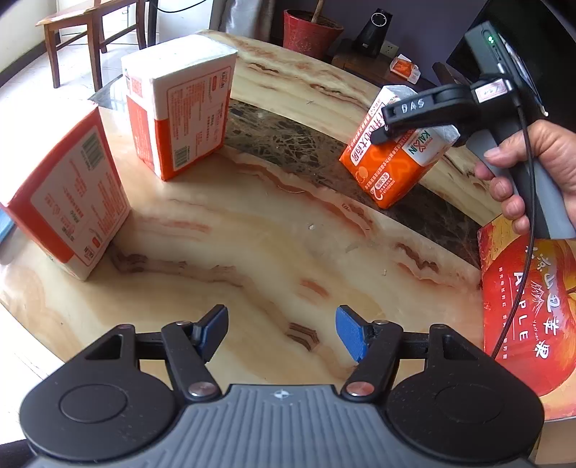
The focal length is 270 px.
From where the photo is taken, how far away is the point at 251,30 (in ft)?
2.878

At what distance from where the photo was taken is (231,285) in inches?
9.64

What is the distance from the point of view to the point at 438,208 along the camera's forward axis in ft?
1.231

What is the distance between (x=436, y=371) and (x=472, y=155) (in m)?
0.694

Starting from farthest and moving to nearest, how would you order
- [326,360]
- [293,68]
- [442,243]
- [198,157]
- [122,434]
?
[293,68]
[442,243]
[198,157]
[326,360]
[122,434]

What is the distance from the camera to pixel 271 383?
0.707 ft

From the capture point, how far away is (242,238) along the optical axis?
268 mm

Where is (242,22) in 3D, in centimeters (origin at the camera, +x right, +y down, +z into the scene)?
(-17.1, -99.0, 84.3)

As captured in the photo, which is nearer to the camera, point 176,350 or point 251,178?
point 176,350

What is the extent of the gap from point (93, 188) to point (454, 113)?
28.1 centimetres

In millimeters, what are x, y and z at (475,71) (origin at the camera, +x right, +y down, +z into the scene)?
(862, -793, 744)

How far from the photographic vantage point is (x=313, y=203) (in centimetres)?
31.0

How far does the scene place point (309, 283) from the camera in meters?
0.266

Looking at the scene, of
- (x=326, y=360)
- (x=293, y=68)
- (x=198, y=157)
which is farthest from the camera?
(x=293, y=68)

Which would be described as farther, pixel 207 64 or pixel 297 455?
pixel 207 64

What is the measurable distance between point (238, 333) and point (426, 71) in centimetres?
159.4

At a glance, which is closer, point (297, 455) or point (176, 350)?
point (297, 455)

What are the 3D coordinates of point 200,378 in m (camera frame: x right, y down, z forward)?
(-0.022, 0.035, 0.065)

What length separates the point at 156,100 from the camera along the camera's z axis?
0.178 meters

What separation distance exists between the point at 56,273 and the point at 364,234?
35.0cm

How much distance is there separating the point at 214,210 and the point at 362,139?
0.195 meters

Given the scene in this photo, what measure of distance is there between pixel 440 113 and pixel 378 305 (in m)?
0.202

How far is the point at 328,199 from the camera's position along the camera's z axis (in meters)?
0.319
